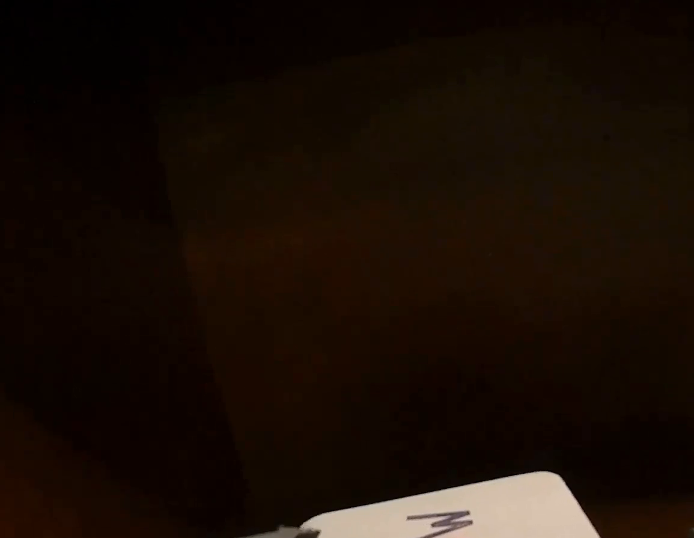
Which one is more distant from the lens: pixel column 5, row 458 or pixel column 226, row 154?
Pixel column 226, row 154
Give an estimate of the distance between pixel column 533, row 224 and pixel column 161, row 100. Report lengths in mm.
210 millimetres
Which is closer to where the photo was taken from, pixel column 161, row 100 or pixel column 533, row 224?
Pixel column 533, row 224
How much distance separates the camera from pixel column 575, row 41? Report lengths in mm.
282 millimetres
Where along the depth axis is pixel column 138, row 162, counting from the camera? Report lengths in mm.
329 millimetres
